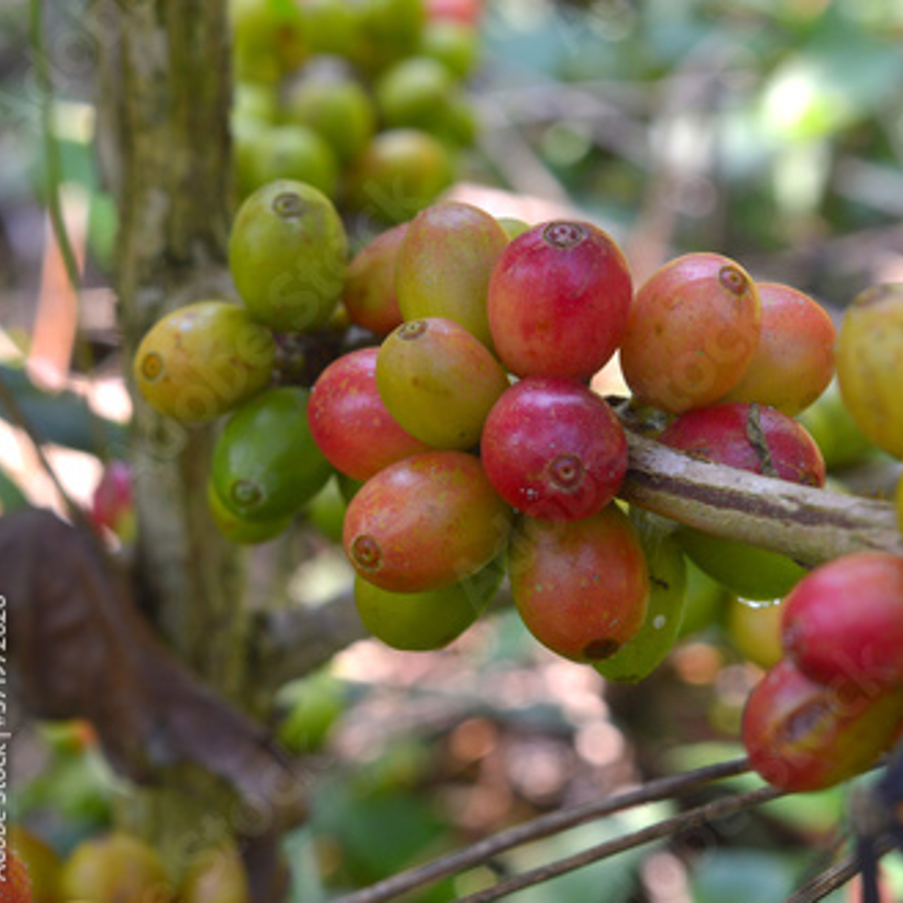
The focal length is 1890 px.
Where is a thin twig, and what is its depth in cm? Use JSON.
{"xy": [539, 830], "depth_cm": 19.7}
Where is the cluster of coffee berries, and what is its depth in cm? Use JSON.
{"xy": [539, 424], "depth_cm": 16.6}
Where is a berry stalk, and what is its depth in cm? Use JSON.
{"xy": [756, 506], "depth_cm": 16.2}
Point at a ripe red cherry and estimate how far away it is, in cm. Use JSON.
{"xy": [865, 621], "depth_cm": 14.8}
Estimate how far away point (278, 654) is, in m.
0.279
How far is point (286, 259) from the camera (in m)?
0.197
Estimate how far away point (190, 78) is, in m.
0.240
